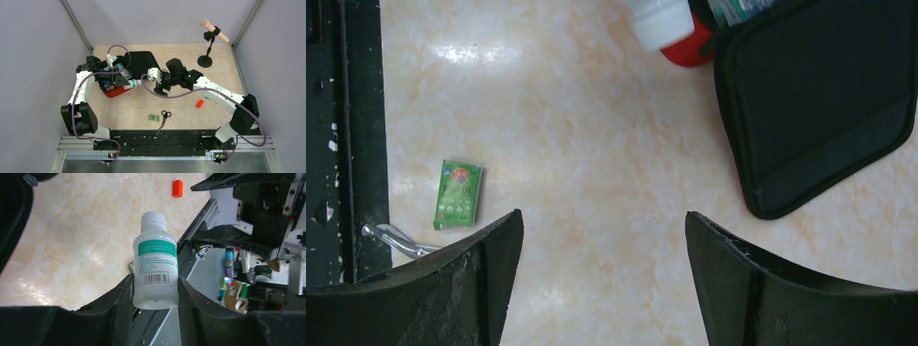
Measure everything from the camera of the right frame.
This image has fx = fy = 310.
Query: Guess how far the lid located at (818, 102) is from the lens.
Result: 12.5 in.
Query: Should the jaws be shifted right to match up with the lid located at (818, 102)? Reply YES or NO.
Result: YES.
